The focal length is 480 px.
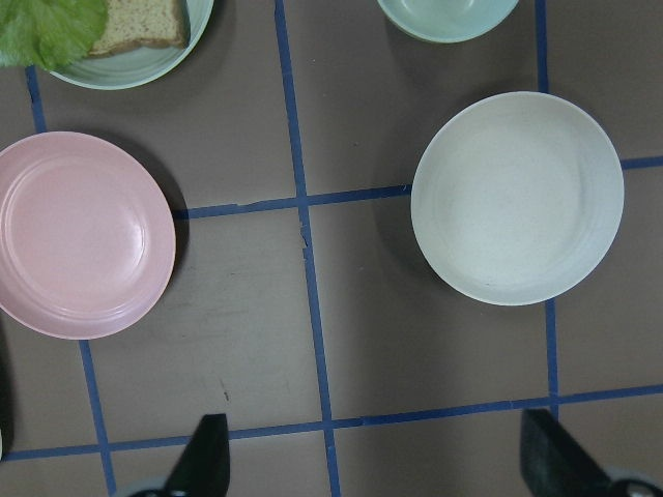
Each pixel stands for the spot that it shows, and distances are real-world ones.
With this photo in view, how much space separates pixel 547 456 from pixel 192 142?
422 mm

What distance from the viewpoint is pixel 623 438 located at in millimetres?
522

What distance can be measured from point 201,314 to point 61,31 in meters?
0.29

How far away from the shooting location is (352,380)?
507 millimetres

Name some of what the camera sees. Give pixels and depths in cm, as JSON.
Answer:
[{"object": "pink plate", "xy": [84, 233], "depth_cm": 47.6}, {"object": "cream plate", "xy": [518, 198], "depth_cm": 47.3}]

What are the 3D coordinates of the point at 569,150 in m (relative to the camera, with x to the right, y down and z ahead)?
(0.226, -0.096, 0.461)

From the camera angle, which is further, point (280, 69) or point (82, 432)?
point (82, 432)

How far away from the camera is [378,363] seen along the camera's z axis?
50.4cm

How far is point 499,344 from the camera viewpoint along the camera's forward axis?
0.50 metres

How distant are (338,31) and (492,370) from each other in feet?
1.23

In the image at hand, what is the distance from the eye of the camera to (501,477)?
1.727 feet

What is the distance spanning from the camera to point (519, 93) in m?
0.43

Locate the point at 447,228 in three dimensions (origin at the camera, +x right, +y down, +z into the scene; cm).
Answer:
(11.1, -2.2, 47.3)

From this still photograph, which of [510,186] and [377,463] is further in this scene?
[377,463]

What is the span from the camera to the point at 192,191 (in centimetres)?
47.5

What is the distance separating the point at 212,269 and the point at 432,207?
0.747 ft

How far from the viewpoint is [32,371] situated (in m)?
0.50
